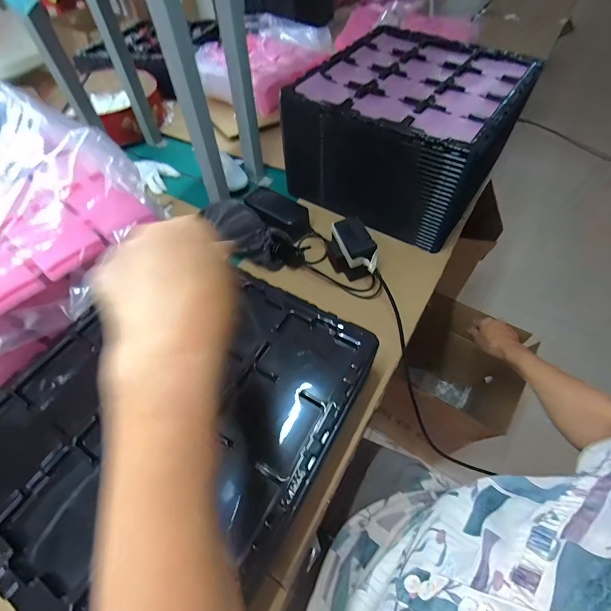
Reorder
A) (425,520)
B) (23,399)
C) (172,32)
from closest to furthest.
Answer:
(425,520) < (23,399) < (172,32)

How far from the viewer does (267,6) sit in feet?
3.339

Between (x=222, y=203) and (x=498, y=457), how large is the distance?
1.031 metres

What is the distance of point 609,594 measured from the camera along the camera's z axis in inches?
6.49

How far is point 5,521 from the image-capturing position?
28.4 cm

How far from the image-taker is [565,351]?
135.4cm

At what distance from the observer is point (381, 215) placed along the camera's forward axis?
1.840 ft

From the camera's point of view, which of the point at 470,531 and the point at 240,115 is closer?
the point at 470,531

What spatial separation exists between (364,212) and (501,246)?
949 millimetres

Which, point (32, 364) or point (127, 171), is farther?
point (127, 171)

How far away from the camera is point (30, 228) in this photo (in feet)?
1.218

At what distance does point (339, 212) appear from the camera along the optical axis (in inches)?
24.38

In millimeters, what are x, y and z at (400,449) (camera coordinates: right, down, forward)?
(317, 482, 1067)

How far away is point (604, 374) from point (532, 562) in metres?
1.524

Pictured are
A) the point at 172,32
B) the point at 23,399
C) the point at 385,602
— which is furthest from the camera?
the point at 172,32

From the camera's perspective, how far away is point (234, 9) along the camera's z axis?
481 millimetres

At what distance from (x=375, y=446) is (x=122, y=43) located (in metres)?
0.928

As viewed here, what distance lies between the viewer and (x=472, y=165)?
0.427 metres

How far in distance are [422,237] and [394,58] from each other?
0.356m

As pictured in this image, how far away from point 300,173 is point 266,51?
0.561 meters

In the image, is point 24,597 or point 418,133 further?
point 418,133

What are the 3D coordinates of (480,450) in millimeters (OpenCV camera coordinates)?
(531, 441, 969)

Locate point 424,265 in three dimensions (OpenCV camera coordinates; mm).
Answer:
(210, -71, 564)
